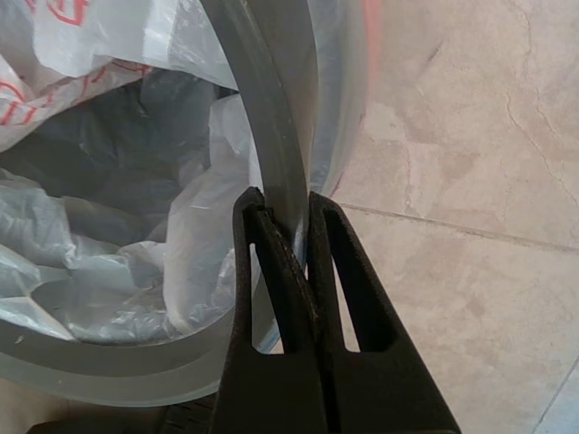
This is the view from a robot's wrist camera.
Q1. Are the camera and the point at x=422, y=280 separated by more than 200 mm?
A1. yes

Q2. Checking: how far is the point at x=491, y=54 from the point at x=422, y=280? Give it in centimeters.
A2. roughly 22.2 cm

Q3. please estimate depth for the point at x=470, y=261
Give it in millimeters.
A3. roughly 467 mm

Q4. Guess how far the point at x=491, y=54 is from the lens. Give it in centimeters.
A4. roughly 37.5 cm

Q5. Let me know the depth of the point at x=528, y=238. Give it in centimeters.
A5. roughly 44.7 cm

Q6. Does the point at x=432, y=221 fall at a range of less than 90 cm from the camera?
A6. yes

